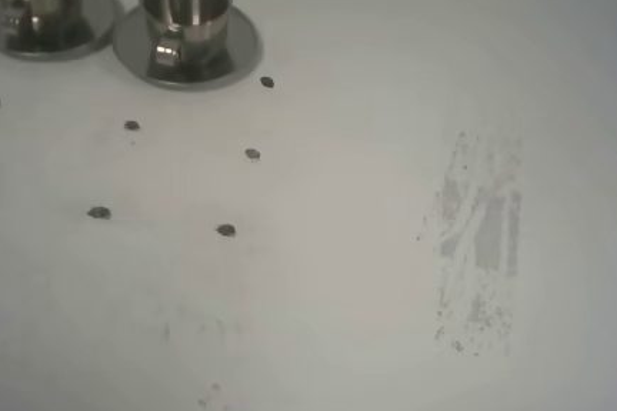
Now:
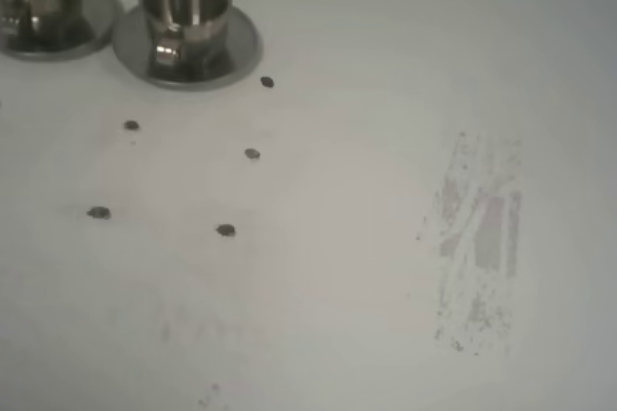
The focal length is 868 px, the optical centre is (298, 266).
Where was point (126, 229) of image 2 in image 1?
[126, 229]
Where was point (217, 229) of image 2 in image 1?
[217, 229]
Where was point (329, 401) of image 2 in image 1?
[328, 402]
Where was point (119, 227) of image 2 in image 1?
[119, 227]
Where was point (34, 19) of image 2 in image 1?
[35, 19]
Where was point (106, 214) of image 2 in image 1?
[106, 214]
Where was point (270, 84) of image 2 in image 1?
[270, 84]
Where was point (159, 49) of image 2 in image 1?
[159, 49]
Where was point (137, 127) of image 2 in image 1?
[137, 128]
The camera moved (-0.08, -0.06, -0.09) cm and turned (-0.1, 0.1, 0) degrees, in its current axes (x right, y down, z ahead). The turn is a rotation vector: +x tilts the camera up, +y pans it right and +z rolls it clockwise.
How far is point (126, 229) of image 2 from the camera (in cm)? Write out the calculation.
Match in image 1: (126, 229)
Lens distortion: small
With the camera's turn undone = (126, 229) rotated by (0.1, -0.1, 0) degrees = (124, 227)
Shift in x = 124 - 126 = -2 px, too small to triangulate
Depth ≈ 48.7 cm
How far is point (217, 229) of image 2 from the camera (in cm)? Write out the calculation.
Match in image 1: (217, 229)
Lens distortion: small
With the camera's turn undone = (217, 229) rotated by (0.1, -0.1, 0) degrees = (215, 227)
Shift in x = 215 - 217 = -2 px, too small to triangulate
Depth ≈ 49.2 cm
